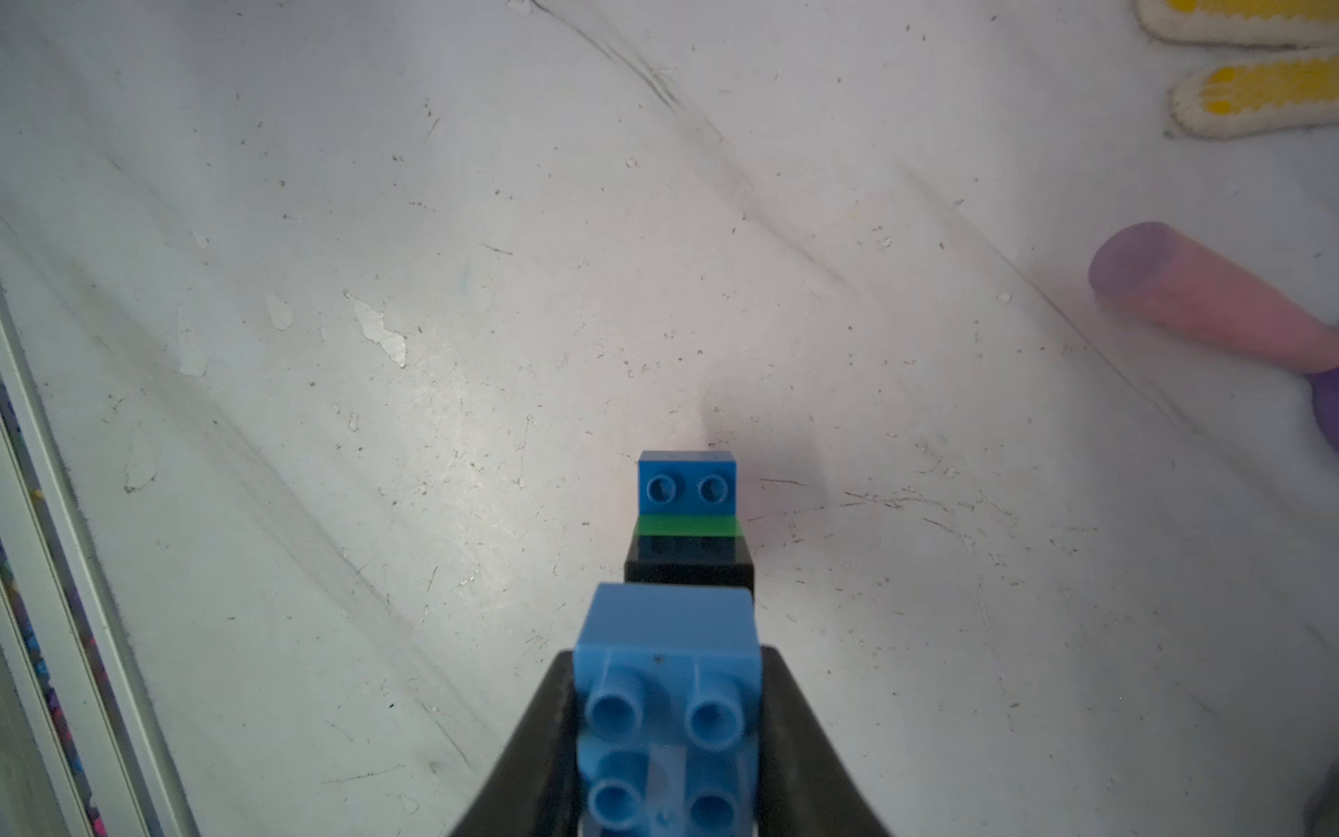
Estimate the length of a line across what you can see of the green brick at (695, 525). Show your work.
Real size ≈ 3.1 cm
Edge pixels: (636, 525), (739, 525)
Size in pixels = 739 - 636 = 103 px
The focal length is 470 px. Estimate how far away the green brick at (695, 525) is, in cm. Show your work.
Distance = focal length * real size / size in pixels = 470 * 3.1 / 103 = 14.1 cm
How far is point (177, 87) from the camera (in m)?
0.207
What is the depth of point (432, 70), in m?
0.202
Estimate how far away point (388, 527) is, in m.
0.217
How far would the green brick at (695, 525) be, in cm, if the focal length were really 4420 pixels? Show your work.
Distance = focal length * real size / size in pixels = 4420 * 3.1 / 103 = 133.0 cm
